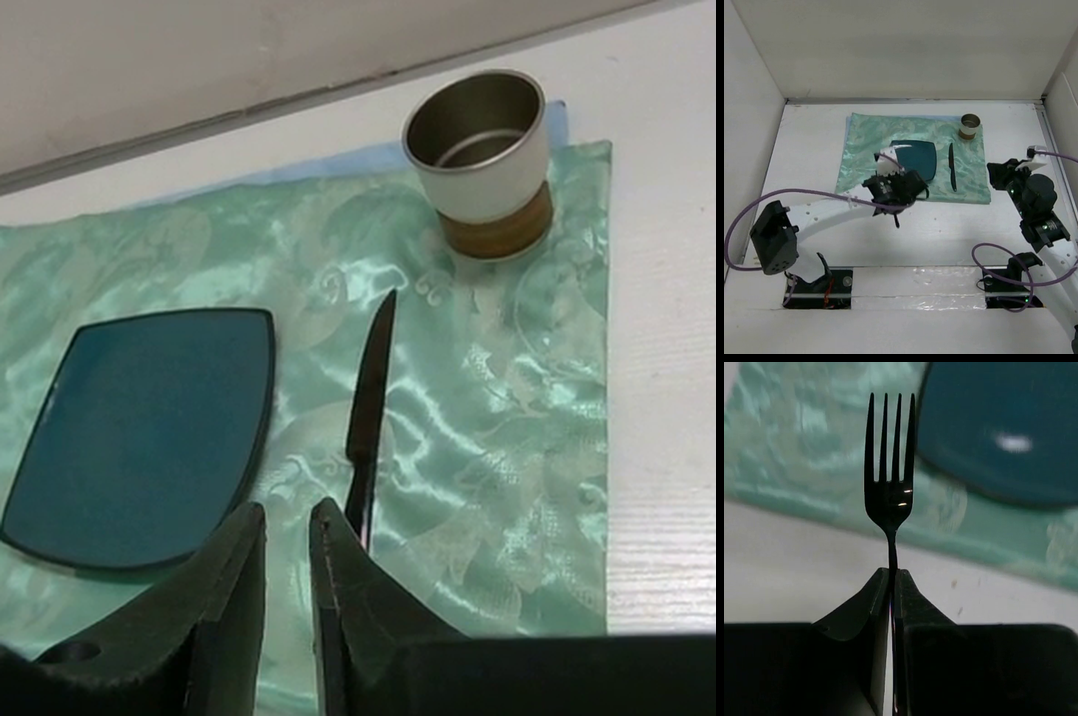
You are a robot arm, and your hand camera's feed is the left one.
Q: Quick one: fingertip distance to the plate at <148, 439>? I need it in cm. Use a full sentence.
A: The distance from the fingertips to the plate at <148, 439> is 32.0 centimetres.
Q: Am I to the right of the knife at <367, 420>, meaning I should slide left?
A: No
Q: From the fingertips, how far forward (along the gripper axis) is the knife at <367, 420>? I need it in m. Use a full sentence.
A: The fingertips would draw even with the knife at <367, 420> after a forward move of 0.185 metres.
